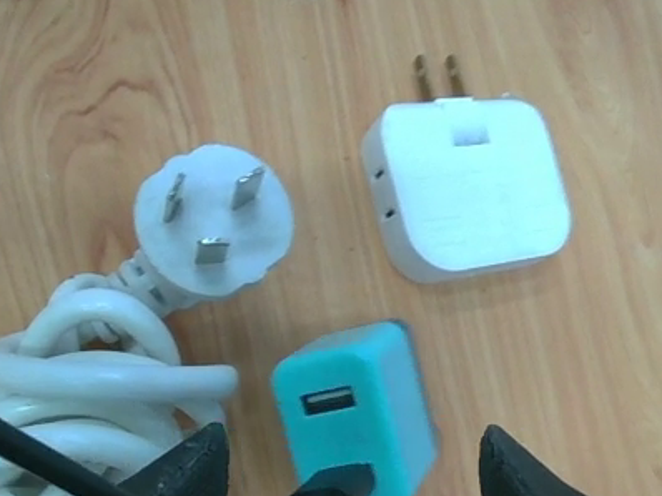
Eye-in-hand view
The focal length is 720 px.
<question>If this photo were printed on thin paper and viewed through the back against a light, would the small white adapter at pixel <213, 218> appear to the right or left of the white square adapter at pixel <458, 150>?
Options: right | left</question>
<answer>right</answer>
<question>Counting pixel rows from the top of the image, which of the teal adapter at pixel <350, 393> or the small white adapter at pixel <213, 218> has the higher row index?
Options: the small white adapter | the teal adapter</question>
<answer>the teal adapter</answer>
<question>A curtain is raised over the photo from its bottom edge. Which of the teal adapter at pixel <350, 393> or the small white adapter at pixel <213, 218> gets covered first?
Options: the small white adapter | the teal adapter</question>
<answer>the teal adapter</answer>
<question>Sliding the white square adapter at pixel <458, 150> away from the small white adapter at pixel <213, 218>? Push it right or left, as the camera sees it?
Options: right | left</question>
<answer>right</answer>
